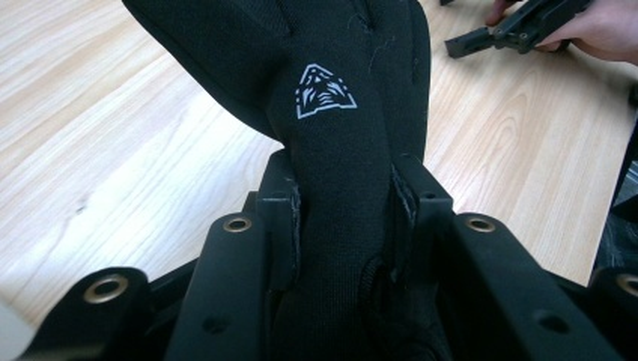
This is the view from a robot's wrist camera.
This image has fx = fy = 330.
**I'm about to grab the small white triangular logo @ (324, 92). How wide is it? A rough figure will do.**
Around 15 mm.

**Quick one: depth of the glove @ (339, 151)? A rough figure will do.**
Around 90 mm.

